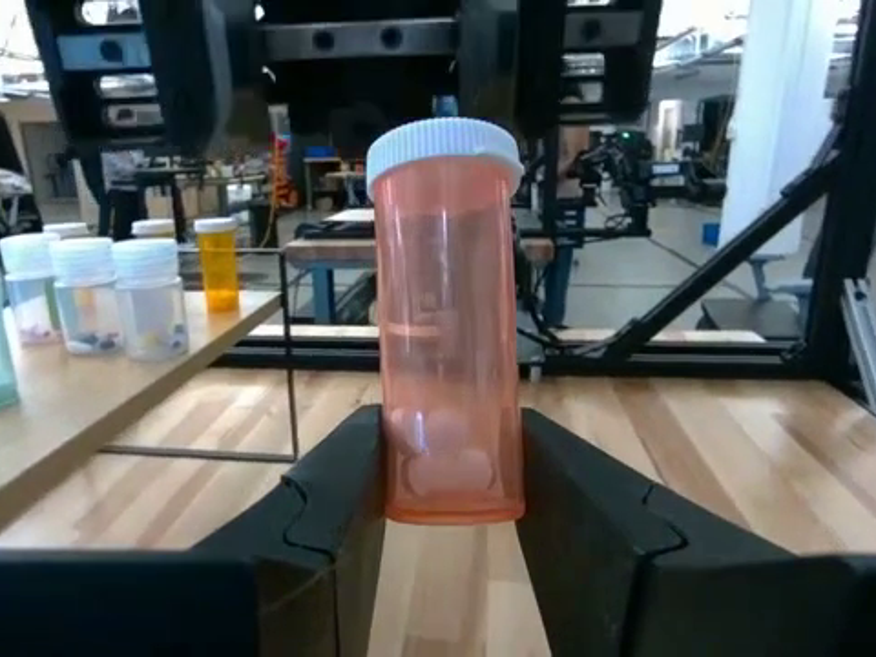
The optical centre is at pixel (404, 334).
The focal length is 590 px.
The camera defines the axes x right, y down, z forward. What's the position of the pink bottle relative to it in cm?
[0.6, -2.8, 9.8]
